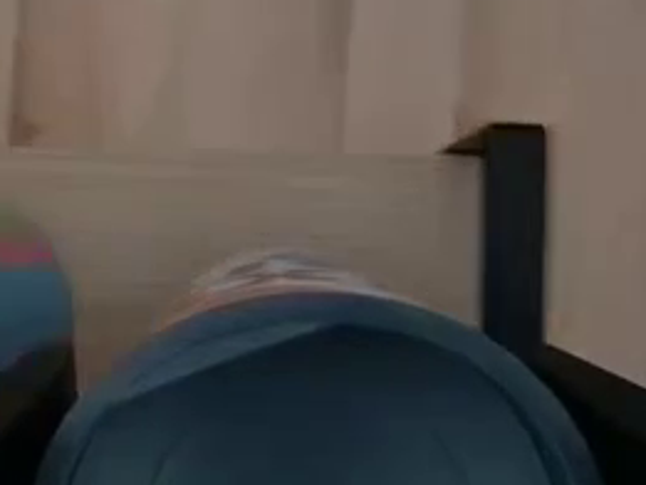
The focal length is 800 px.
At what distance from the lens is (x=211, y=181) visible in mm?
188

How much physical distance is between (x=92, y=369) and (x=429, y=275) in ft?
0.269

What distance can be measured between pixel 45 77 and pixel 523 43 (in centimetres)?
20.0

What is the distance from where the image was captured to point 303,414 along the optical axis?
10.4 centimetres

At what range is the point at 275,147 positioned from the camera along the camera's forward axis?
33.5 cm

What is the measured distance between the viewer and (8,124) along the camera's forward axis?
0.325 m

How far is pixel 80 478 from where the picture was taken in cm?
9.7

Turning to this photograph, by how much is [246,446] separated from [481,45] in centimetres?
27.4

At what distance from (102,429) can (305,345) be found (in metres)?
0.028

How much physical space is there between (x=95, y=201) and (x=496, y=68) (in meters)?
0.211

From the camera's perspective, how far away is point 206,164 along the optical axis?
0.619 ft

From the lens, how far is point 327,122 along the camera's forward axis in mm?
337

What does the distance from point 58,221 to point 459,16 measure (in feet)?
0.712

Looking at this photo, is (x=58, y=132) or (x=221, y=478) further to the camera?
(x=58, y=132)

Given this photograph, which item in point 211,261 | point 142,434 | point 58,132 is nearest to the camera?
point 142,434

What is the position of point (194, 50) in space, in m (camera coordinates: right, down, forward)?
(-0.055, -0.080, 0.333)

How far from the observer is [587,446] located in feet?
0.295

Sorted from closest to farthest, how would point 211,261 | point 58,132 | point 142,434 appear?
point 142,434, point 211,261, point 58,132

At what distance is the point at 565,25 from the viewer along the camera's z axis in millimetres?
346

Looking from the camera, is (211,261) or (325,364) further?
(211,261)

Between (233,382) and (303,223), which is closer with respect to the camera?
(233,382)

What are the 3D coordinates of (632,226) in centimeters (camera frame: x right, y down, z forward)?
(12.7, -0.7, 34.7)

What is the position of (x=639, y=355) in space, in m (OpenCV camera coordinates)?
(0.130, 0.047, 0.347)
